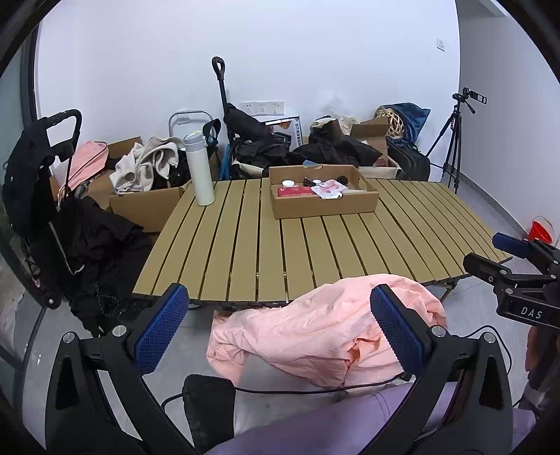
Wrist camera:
Operator: Is the surface at 357,223 nearer to the point the photo was taken from than the surface at 380,388? (Y/N)
Robot: N
Operator: Is the surface at 354,72 nearer to the point the photo was taken from than the surface at 262,273? (Y/N)
Robot: N
Operator: Is the surface at 444,256 nearer to the point the photo was taken from than the surface at 456,204? (Y/N)
Robot: Y
Operator: At what distance from the camera does the surface at 390,362 appear? Use cm. Digits only.
Robot: 21.1
Operator: Estimate the distance that separates the surface at 380,388 and the surface at 456,204. Use cm. Digits only.
Robot: 78.2
